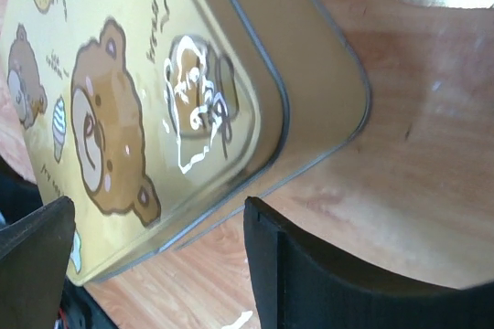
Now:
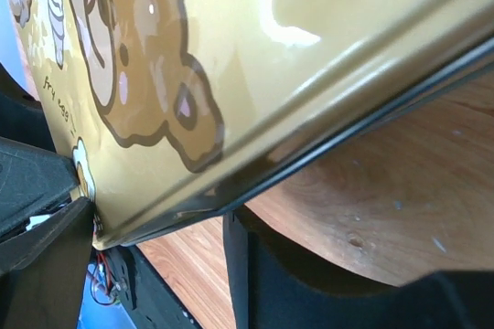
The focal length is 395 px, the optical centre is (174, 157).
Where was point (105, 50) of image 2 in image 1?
[96, 160]
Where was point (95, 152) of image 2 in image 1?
[83, 216]
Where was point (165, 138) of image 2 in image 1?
[132, 211]
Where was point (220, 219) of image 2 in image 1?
[165, 269]
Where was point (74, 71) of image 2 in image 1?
[69, 167]
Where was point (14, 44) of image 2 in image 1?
out of view
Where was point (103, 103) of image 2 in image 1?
[92, 189]
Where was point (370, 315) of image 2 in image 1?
on the gripper
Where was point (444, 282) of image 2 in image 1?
on the gripper
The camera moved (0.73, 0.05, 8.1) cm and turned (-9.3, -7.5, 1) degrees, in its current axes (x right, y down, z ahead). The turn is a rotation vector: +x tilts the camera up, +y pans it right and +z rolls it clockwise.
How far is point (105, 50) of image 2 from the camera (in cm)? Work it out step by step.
In image 1: (96, 160)
Lens distortion: small
Without the rotation = (96, 160) rotated by (9.3, 7.5, -1) degrees = (148, 97)
Shift in y = 97 − 50 = 47 px
Pixels from centre = 97 − 157 = -60 px
Depth = (focal length × move down − pixels from centre × move ahead) / shift = (395 × 0.05 − (-60) × 8.1) / 47 = (19.75 − (-486)) / 47 = 505.75 / 47 = 10.8 cm
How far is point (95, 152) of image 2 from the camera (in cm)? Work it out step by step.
In image 1: (83, 216)
Lens distortion: small
Without the rotation = (83, 216) rotated by (9.3, 7.5, -1) degrees = (137, 152)
Shift in x = 137 − 95 = 42 px
Pixels from centre = 137 − 174 = -37 px
Depth = (focal length × move right − pixels from centre × move ahead) / shift = (395 × 0.73 − (-37) × 8.1) / 42 = (288.35 − (-299.7)) / 42 = 588.05 / 42 = 14.0 cm
